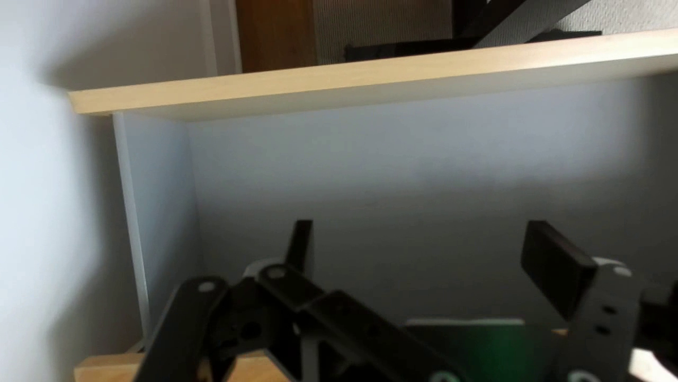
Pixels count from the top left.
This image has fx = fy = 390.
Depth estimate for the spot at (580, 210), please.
approximately 56.4 cm
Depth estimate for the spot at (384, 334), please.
approximately 8.3 cm
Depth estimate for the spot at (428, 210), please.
approximately 57.8 cm
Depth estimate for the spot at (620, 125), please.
approximately 54.6 cm
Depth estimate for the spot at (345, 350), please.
approximately 8.2 cm
